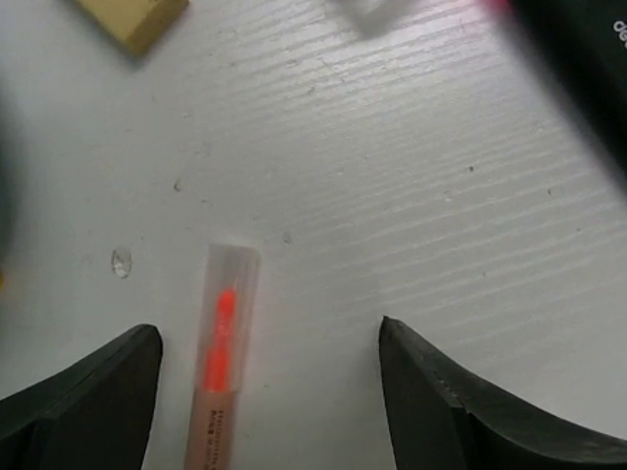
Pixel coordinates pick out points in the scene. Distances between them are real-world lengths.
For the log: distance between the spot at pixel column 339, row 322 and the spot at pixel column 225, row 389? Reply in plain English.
Somewhere around 3.6 centimeters.
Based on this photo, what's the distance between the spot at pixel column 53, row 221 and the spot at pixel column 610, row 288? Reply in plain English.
Somewhere around 15.3 centimeters.
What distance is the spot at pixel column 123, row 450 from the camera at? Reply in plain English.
I'd say 11.1 centimeters.
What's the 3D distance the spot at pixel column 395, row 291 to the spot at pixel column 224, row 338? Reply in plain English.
About 4.8 centimeters, straight-line.
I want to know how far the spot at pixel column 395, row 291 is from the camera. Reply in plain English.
Estimated at 15.2 centimeters.
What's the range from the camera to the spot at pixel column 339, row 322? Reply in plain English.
15.3 centimeters or so.
